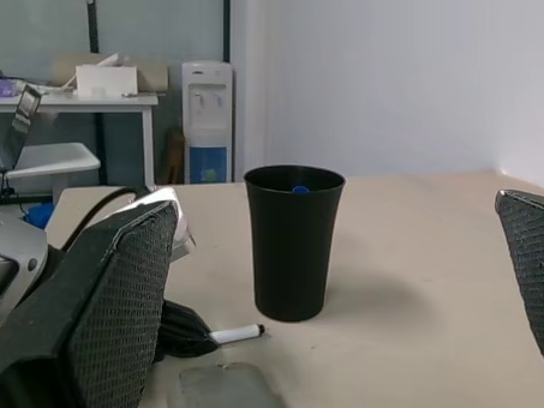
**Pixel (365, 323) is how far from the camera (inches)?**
15.9 inches

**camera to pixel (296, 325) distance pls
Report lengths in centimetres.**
39.9 centimetres

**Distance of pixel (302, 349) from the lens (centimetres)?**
36.8 centimetres

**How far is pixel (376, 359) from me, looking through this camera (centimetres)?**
35.6 centimetres

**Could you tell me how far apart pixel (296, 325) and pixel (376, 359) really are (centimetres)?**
7.3 centimetres

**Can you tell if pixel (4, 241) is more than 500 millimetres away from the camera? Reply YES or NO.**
NO

